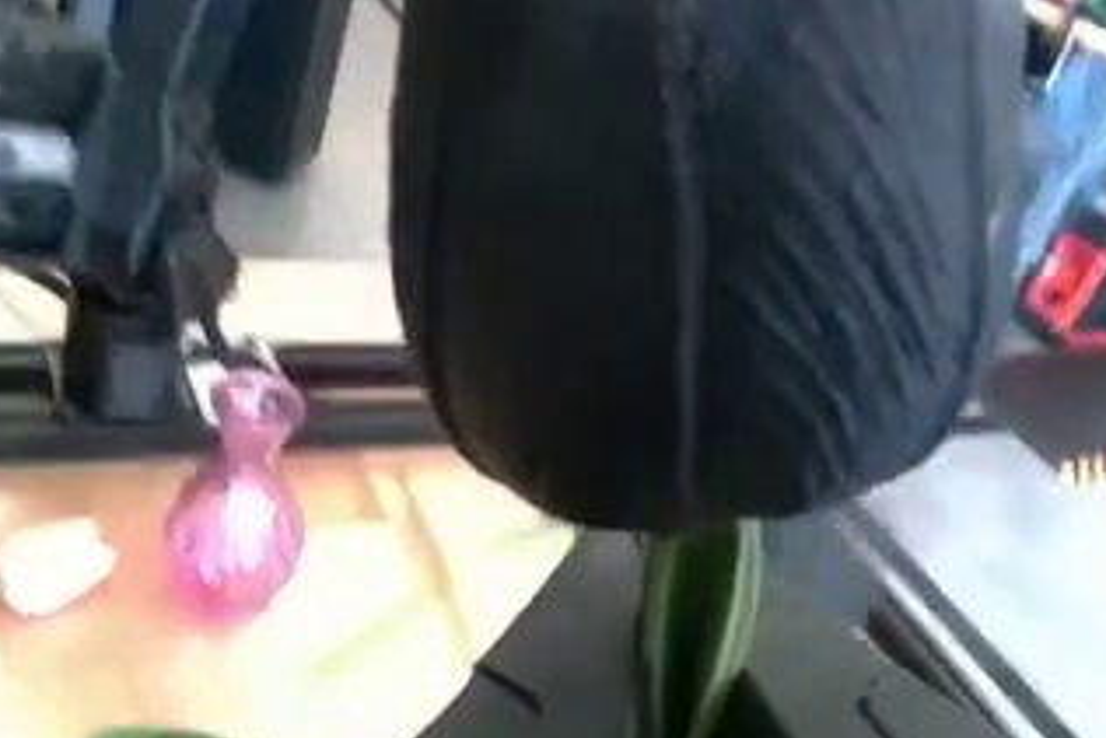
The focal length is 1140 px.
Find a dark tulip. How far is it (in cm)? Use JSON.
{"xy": [708, 103], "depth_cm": 7.0}
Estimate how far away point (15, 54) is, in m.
0.24
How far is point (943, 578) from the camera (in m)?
2.22
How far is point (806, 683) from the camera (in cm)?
7.3
